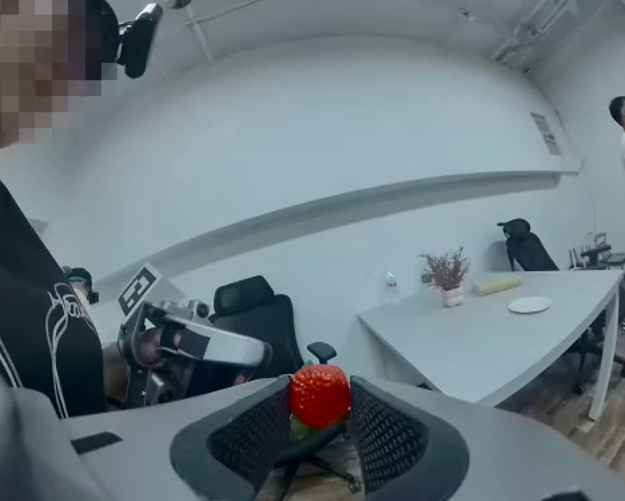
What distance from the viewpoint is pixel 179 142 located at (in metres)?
1.276

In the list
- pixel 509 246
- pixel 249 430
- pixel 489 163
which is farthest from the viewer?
pixel 489 163

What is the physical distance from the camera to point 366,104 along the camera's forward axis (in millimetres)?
1300

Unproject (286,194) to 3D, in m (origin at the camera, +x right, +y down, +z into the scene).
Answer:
(-0.155, -0.337, 1.209)

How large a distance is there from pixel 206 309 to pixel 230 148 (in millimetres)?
1333

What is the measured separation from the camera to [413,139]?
4.148 ft

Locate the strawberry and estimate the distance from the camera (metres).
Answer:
(319, 394), 0.086 metres

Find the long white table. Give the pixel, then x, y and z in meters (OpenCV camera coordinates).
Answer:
[482, 340], at (0.497, 0.244, 0.439)

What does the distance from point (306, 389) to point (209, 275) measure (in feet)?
4.540

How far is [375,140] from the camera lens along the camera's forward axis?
4.124 feet

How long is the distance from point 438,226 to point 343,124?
3.164ft

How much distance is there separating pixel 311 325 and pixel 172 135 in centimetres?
171.0

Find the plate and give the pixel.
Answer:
(529, 305)

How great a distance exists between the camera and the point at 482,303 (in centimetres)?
68.6

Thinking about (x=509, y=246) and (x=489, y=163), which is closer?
(x=509, y=246)

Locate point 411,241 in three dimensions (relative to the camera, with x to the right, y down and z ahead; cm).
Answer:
(68.3, -7.8, 131.2)

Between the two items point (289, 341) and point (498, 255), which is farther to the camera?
point (498, 255)

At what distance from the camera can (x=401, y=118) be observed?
50.72 inches

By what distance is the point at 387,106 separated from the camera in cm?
130.2

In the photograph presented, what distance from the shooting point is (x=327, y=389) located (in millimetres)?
87
